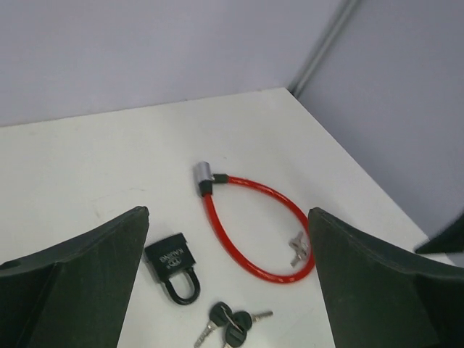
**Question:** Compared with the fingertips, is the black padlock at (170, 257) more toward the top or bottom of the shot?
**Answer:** bottom

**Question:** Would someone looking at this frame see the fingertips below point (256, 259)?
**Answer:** no

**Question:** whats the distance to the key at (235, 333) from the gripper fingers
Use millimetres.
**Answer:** 262 mm

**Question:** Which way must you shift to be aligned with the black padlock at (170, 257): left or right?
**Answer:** left

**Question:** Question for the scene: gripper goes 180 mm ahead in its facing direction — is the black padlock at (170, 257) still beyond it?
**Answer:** no

